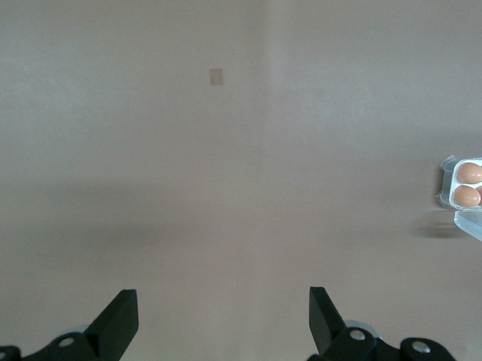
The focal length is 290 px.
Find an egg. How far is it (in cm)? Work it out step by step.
Location: (469, 173)
Opposite edges: (469, 162), (469, 183)
Apparent size = 183 - 162 = 21 px
Real size ≈ 4.1 cm
Distance = focal length × real size / apparent size = 290 × 4.1 / 21 = 56.6 cm
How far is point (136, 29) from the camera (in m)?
0.515
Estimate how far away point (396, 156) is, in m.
0.588
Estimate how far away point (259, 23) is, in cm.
52.7
